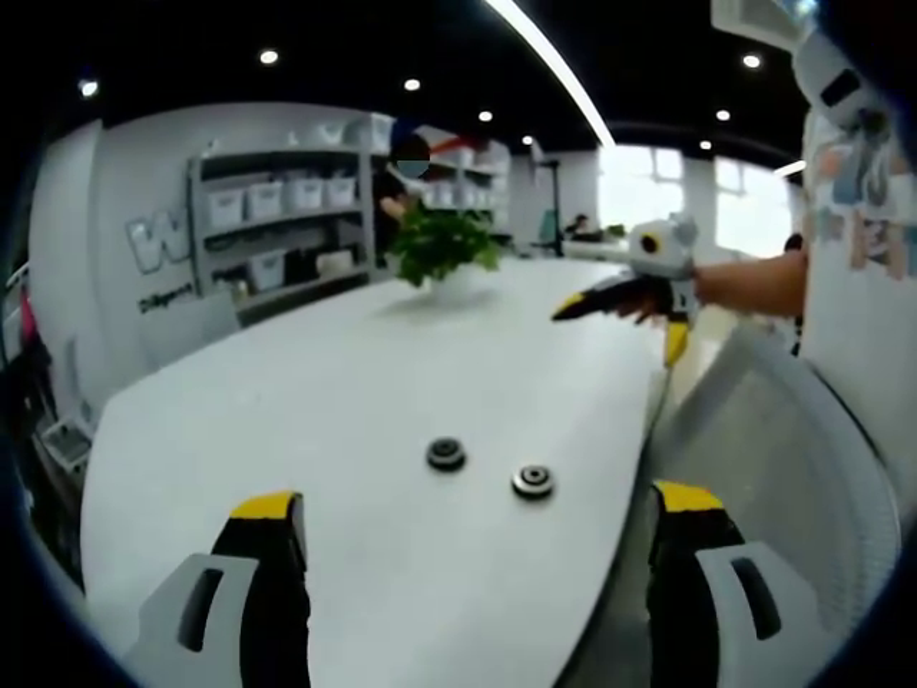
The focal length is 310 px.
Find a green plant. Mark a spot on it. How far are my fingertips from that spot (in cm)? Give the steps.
Where the fingertips would meet: pixel (478, 496), depth ≈ 11.6 cm
Green plant: pixel (434, 242), depth ≈ 81.2 cm
Forward = object depth - fingertip depth = 81.2 - 11.6 = 69.6 cm
Right of the fingertips ≈ -10.1 cm
Down from the fingertips ≈ -36.6 cm
Distance = √(forward² + right² + down²) = √(69.6² + (-10.1)² + (-36.6)²) = 79.3 cm
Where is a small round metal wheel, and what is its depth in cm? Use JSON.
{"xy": [533, 480], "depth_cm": 27.3}
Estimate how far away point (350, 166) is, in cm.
224.9
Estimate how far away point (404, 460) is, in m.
0.335
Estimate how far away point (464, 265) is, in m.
0.884
